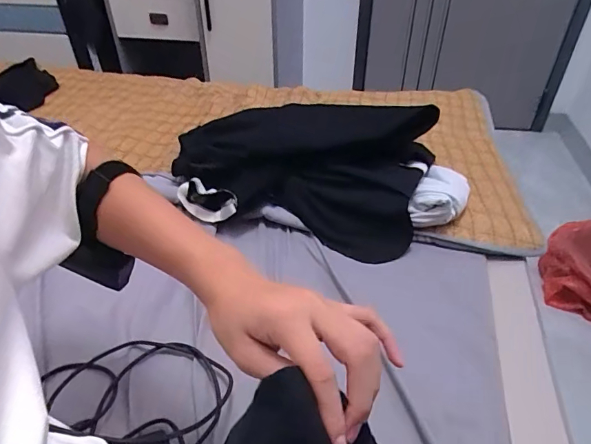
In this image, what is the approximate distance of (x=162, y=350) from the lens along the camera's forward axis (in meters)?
0.521

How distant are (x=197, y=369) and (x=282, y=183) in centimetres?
31.4

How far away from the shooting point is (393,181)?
688mm

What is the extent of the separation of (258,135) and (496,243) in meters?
0.427

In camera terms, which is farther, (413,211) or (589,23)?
(589,23)

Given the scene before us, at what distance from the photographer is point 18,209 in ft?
0.945

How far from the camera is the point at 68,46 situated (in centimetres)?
165.1

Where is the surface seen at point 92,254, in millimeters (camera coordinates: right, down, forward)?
(-187, 30, 392)

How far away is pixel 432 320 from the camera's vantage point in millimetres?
589

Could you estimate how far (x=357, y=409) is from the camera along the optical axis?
256mm

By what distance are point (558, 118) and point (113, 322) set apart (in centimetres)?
219.0

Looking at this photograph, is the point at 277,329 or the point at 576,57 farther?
the point at 576,57

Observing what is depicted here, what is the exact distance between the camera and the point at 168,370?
517 millimetres

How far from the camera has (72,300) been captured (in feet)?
1.924

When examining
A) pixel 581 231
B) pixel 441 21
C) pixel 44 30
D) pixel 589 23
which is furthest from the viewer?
pixel 441 21

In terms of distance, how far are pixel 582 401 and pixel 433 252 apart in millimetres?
780

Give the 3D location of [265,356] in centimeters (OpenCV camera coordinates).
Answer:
(-2.0, 8.8, 27.7)

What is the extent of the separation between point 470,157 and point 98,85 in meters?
0.963

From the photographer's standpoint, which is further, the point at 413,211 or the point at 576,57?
the point at 576,57

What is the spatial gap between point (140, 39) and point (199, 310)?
1509 mm

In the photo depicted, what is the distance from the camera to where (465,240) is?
651 mm

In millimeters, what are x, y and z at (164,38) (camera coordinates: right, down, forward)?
(-513, -719, 1668)

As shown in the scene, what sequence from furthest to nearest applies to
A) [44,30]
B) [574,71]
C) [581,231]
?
1. [574,71]
2. [44,30]
3. [581,231]
